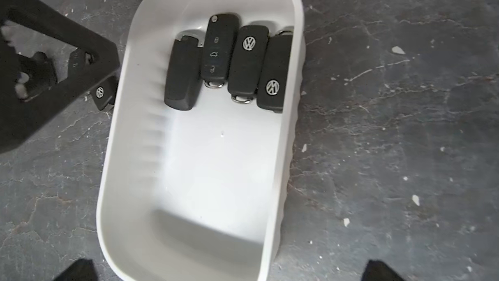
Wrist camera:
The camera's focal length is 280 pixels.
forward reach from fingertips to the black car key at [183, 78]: 20.2 cm
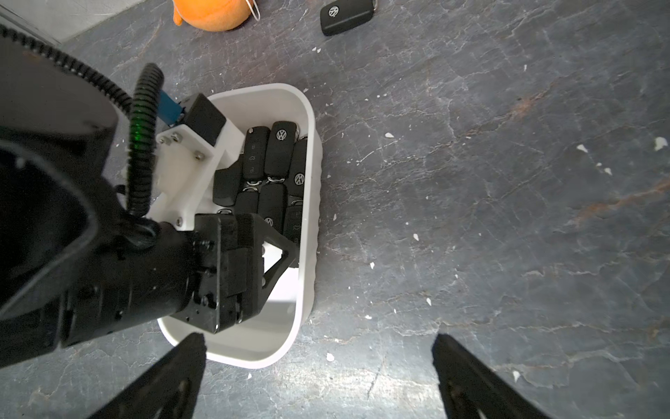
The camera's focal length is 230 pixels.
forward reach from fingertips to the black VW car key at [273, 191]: 18.6 cm
